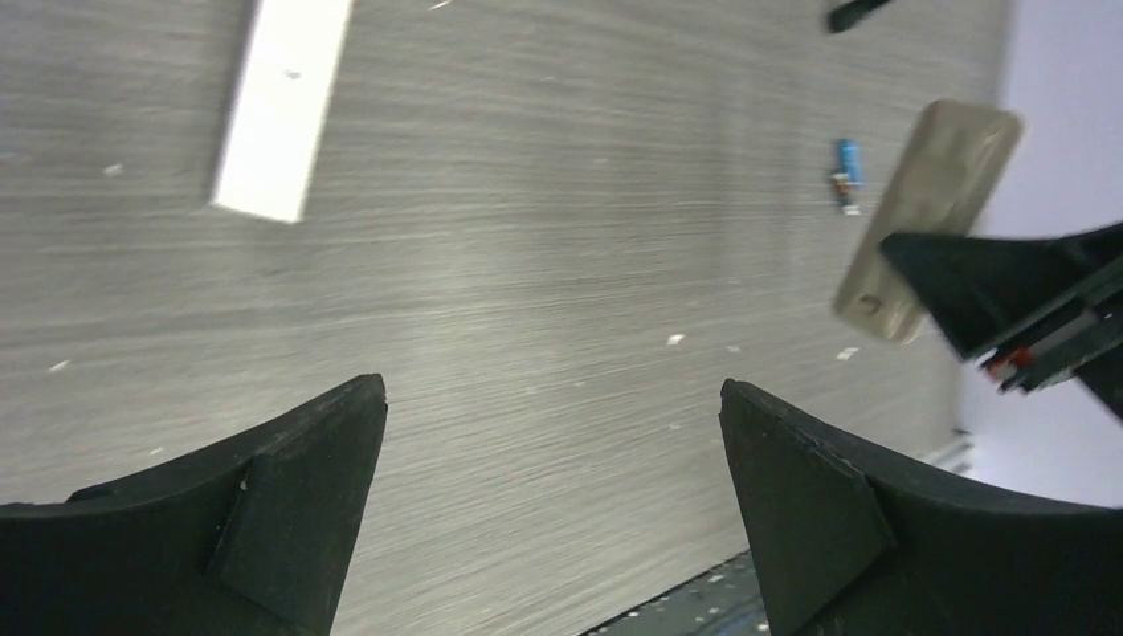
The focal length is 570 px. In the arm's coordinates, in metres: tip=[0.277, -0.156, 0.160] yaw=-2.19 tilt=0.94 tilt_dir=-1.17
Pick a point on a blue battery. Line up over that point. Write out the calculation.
Blue battery: at (848, 146)
Spot straight below the gripper: (369, 328)
Gap right in the image ≈ 0.388 m
Gap up in the image ≈ 0.123 m
Image right, in the arm's axes = (cos(yaw), sin(yaw)) = (cos(-2.19), sin(-2.19)) = (-0.580, -0.814)
Image up, in the arm's axes = (-sin(yaw), cos(yaw)) = (0.814, -0.580)
Move = gap right × image right + gap up × image up = 0.388 × (-0.580, -0.814) + 0.123 × (0.814, -0.580) = (-0.125, -0.387) m
Target = tip + move = (0.277, -0.156) + (-0.125, -0.387) = (0.152, -0.543) m
Distance to move = √((-0.125)² + (-0.387)²) = 0.407 m
Already lined up (within 0.02 m)? 0.407 ≥ 0.02, so no
